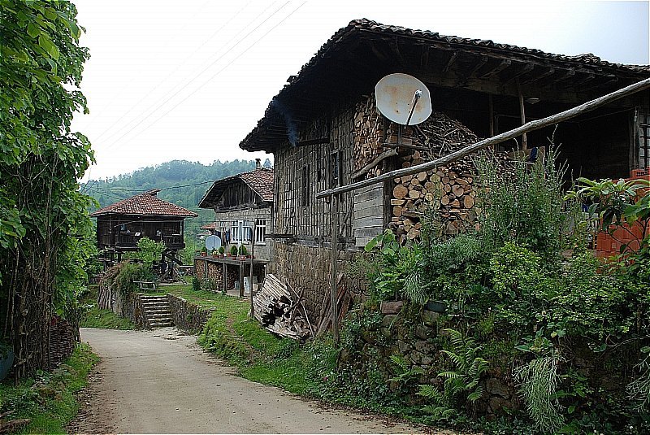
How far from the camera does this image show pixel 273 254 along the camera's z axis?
1580 cm

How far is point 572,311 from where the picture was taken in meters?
4.73

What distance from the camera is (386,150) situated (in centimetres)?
859

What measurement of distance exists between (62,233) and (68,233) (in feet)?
0.52

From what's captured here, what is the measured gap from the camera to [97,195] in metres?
54.7

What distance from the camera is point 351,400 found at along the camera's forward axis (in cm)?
666

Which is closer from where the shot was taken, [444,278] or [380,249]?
[444,278]

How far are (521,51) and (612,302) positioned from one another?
4973 millimetres

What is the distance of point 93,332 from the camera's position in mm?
22875

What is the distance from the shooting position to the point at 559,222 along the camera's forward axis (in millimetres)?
5734

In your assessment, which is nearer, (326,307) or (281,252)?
(326,307)

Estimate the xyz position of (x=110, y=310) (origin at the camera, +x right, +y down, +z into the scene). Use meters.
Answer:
(-11.92, 5.14, 28.64)

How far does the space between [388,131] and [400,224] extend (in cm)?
158

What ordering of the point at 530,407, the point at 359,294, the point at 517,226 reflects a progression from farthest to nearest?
the point at 359,294 > the point at 517,226 > the point at 530,407

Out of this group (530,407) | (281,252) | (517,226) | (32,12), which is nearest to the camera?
(32,12)

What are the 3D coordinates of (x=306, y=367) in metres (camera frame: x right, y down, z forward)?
(-0.31, 2.58, 8.86)

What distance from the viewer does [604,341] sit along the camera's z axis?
4.57m

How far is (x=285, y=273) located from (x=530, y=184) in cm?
920

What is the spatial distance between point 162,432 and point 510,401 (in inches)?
146

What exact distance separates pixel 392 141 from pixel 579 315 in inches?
176

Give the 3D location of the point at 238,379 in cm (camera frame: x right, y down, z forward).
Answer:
(-159, 298, 952)

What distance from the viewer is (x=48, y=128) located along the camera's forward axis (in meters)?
7.10

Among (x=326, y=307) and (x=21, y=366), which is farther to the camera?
(x=326, y=307)
